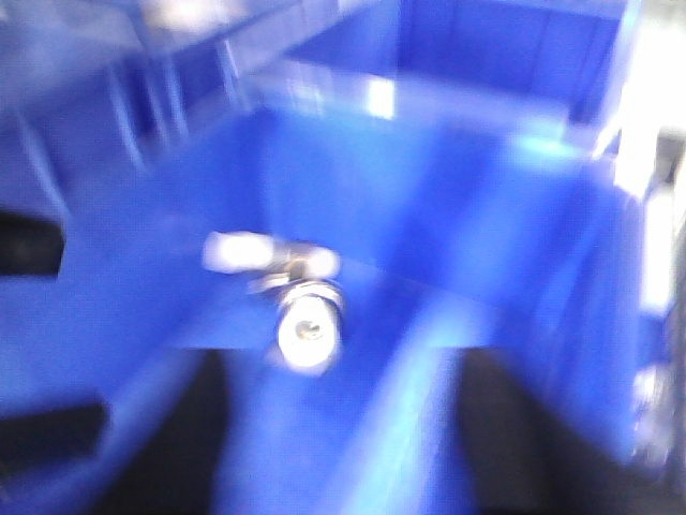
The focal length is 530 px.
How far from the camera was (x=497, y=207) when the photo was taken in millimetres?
436

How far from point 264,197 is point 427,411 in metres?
0.26

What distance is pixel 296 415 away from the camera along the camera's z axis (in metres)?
0.40

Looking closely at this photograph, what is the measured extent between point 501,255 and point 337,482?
229 millimetres

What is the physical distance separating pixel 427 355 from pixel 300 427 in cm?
12.1

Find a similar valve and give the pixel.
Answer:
(295, 295)

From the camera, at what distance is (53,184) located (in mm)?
392

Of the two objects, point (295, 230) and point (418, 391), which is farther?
point (295, 230)

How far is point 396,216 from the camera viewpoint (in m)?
0.48

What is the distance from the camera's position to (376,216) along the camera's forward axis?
1.622 ft

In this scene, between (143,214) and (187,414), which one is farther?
(143,214)

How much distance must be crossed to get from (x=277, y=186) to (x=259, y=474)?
26.4 cm

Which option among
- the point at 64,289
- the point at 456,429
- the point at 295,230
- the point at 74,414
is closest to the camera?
the point at 456,429

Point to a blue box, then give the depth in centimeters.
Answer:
(482,215), 44.6 centimeters

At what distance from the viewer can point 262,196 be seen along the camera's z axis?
0.53 metres

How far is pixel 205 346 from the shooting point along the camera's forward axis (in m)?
0.46

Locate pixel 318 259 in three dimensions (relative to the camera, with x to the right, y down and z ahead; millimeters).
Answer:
(-21, 17, 511)

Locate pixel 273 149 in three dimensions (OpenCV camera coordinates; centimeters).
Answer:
(-6.3, -8.6, 50.0)

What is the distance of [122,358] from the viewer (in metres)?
0.40
